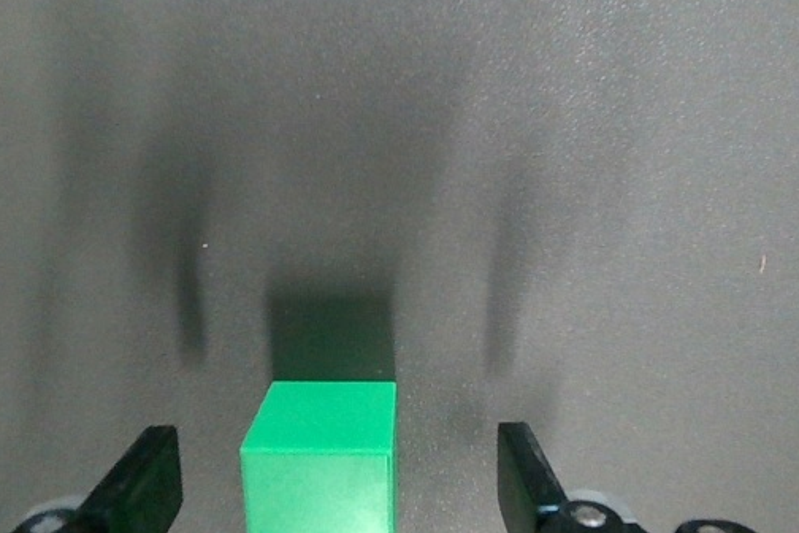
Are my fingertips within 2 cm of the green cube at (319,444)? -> No.
